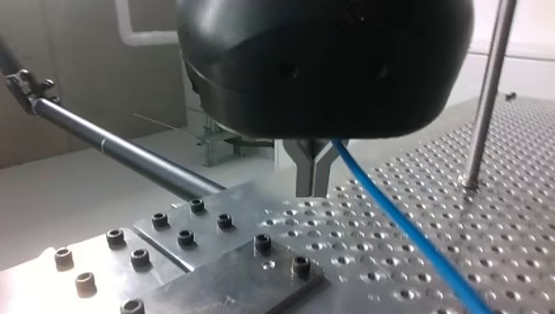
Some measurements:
Input: Distance of the spot at (73, 58) from the lens?
Output: ~2.10 m.
Input: i need the depth for the post seen at (488, 98)
Output: ~0.31 m.
Input: 4 m: is the spot at (80, 113) farther than that from the camera? Answer yes or no.
Output: No.
Input: Do you think the spot at (51, 216) or the spot at (107, 123) is closer to the camera?
Output: The spot at (51, 216).
Input: how far apart the spot at (51, 216) and the post seen at (488, 98)
Output: ~1.74 m.
Input: Estimate the camera's range to the spot at (448, 114).
Output: ~0.57 m.
Input: Estimate the distance from the camera to the spot at (244, 152).
Output: ~2.27 m.
